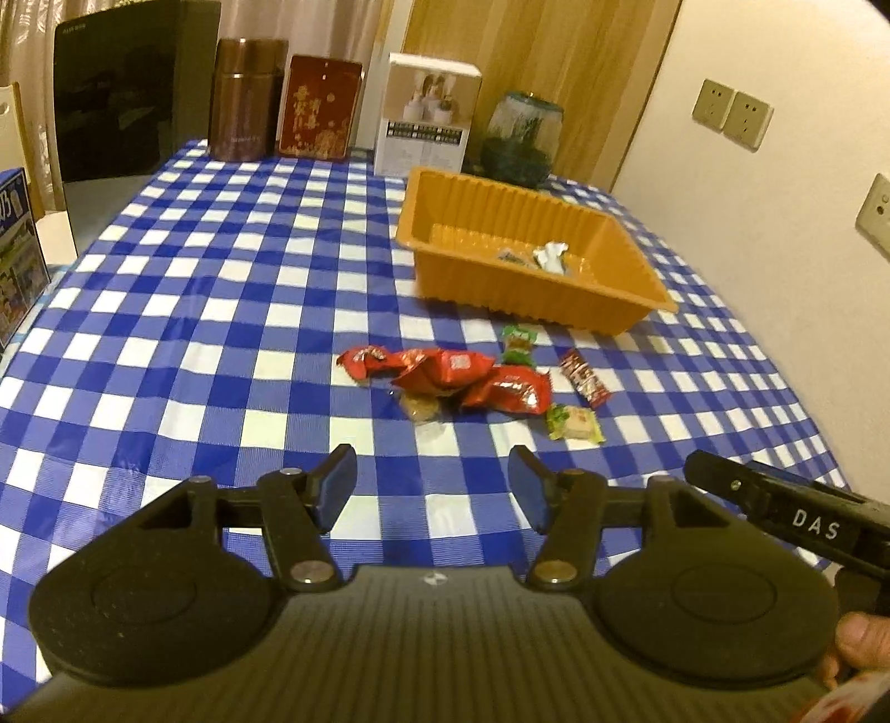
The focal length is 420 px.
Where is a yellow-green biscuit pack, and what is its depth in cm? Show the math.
Pixel: (576, 423)
Endpoints: (573, 440), (577, 406)
Size in the image = √((577 - 573)² + (440 - 406)²) = 34 px
Real size ≈ 2.5 cm
Distance = focal length × real size / size in the image = 420 × 2.5 / 34 = 30.9 cm
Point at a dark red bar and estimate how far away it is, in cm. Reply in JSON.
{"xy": [584, 379], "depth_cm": 32.2}
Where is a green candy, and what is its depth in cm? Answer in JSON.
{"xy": [519, 342], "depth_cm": 33.2}
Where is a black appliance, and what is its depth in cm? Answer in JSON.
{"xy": [128, 95], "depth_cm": 59.4}
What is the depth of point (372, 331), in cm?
32.7
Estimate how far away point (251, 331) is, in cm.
29.4
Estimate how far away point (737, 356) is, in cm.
43.8
